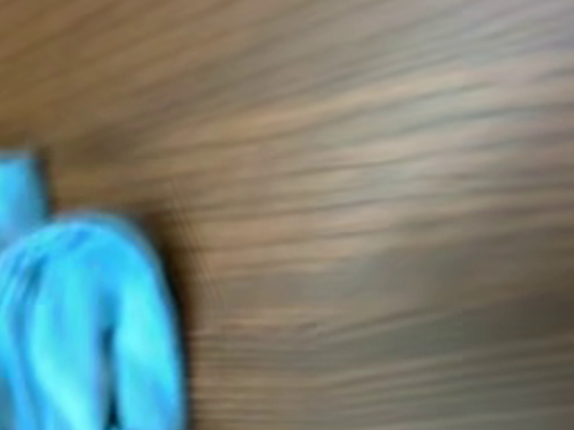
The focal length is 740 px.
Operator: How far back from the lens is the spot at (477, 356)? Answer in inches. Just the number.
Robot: 9.6
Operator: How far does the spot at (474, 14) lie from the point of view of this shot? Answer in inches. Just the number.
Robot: 9.2
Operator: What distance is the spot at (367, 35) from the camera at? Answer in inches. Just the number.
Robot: 9.5
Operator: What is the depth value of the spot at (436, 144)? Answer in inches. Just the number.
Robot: 9.4
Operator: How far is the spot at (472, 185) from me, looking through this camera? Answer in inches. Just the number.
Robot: 9.4
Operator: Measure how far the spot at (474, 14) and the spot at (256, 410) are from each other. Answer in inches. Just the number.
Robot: 5.8
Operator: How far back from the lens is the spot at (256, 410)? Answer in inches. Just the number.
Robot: 10.5
